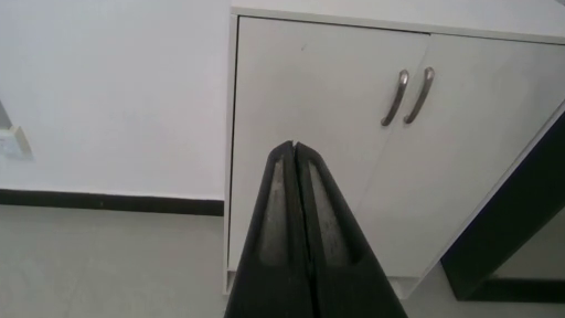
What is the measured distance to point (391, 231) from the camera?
1.930 ft

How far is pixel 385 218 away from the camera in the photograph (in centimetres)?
56.3

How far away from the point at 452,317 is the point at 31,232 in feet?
3.088

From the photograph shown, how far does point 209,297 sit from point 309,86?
1.738 feet

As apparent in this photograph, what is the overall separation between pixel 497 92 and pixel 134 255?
722 millimetres

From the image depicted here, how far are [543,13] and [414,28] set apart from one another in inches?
7.41

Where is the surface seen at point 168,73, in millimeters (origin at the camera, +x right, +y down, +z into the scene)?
(-194, -145, 606)

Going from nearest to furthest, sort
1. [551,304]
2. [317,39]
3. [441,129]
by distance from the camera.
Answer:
[317,39], [441,129], [551,304]

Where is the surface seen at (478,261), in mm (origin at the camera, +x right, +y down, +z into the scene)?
(387, 202, 724)

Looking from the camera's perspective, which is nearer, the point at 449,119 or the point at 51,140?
the point at 449,119

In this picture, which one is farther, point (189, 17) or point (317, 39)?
point (189, 17)

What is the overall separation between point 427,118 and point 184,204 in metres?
0.584

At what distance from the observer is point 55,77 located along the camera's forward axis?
0.600 m

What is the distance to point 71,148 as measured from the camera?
2.310 feet

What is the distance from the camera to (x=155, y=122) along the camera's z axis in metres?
0.673

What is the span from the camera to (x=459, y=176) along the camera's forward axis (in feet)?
1.666

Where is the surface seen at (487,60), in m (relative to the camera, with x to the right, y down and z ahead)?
(0.212, -0.103, 0.387)

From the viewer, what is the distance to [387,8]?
14.35 inches

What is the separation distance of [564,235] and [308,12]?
0.611 m

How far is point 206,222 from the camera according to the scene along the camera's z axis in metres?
0.846

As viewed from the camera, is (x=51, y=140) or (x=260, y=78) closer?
(x=260, y=78)

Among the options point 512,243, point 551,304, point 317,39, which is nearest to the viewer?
point 317,39

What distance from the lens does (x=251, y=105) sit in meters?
0.395
